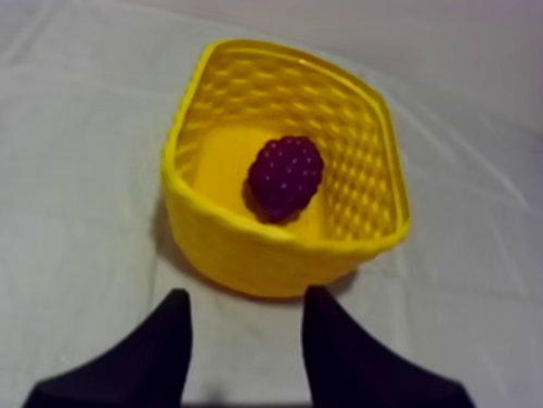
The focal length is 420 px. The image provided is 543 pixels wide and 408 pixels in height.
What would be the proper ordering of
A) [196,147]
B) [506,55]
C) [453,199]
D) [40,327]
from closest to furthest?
[40,327], [196,147], [453,199], [506,55]

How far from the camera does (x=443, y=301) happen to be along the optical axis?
1.279 ft

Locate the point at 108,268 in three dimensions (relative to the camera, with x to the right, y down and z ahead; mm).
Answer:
(-126, 50, 307)

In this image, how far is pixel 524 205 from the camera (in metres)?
0.541

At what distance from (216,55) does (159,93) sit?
0.120m

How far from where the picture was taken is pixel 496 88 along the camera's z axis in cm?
64.7

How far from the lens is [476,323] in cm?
38.6

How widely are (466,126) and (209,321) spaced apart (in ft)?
1.690

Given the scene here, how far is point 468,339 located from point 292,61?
1.057 ft

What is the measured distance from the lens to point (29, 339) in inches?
9.95

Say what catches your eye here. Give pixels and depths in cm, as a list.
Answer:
- yellow basket (214, 251): 27.7 cm

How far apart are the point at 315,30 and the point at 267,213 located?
34.9 cm

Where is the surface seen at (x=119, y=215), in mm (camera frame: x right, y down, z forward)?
(-127, 10, 338)

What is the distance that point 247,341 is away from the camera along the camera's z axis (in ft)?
1.011

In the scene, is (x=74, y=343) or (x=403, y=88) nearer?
(x=74, y=343)

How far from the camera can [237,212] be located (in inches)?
14.76

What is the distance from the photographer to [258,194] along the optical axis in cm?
36.6

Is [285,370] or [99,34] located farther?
[99,34]
